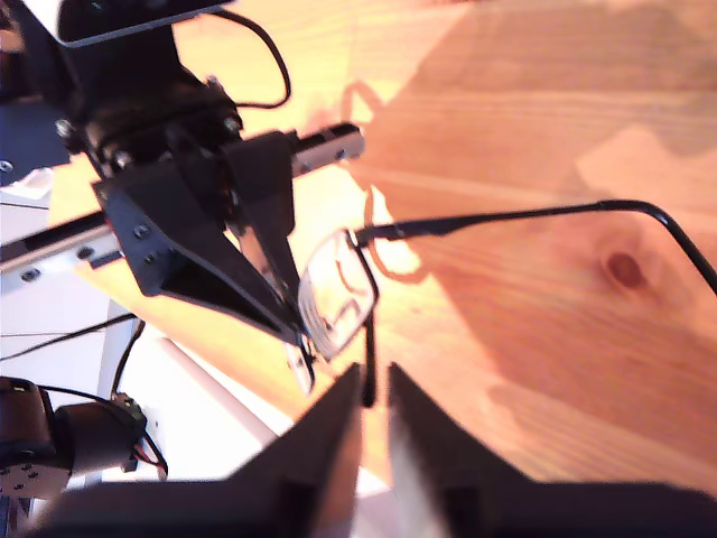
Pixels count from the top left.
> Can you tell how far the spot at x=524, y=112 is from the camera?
Somewhere near 25.4 centimeters.
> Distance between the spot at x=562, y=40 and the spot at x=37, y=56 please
23.4 centimeters
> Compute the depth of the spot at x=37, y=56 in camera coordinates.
Somewhere near 21.2 centimeters.
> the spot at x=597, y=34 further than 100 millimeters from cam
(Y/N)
Y.
